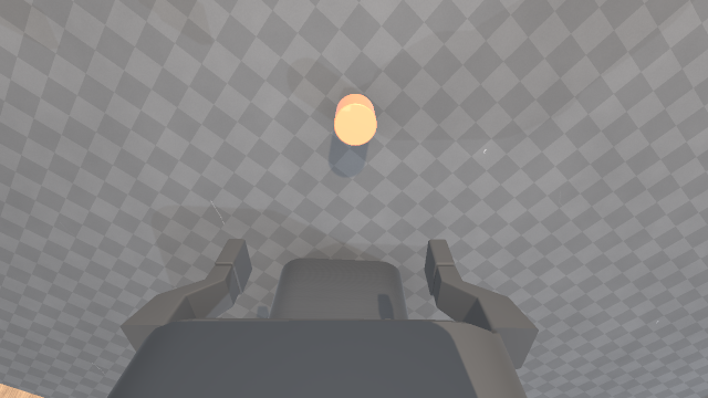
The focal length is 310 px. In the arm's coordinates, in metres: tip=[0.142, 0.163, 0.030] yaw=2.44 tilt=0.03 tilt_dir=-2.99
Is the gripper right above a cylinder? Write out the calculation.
Cylinder: pixel (355, 119)
Spot straight below the gripper: (344, 160)
Gap right in the picture ≈ 0.009 m
Gap up in the picture ≈ 0.036 m
Picture right, in the arm's axes = (cos(yaw), sin(yaw)) = (cos(2.44), sin(2.44)) = (-0.764, 0.645)
Picture up, in the arm's axes = (-sin(yaw), cos(yaw)) = (-0.645, -0.764)
Move = gap right × picture right + gap up × picture up = 0.009 × (-0.764, 0.645) + 0.036 × (-0.645, -0.764) = (-0.030, -0.022) m
New position = tip + move = (0.142, 0.163) + (-0.030, -0.022) = (0.112, 0.141) m
Distance to move = √((-0.030)² + (-0.022)²) = 0.037 m
Lined up (within 0.02 m)? 0.037 ≥ 0.02, so no
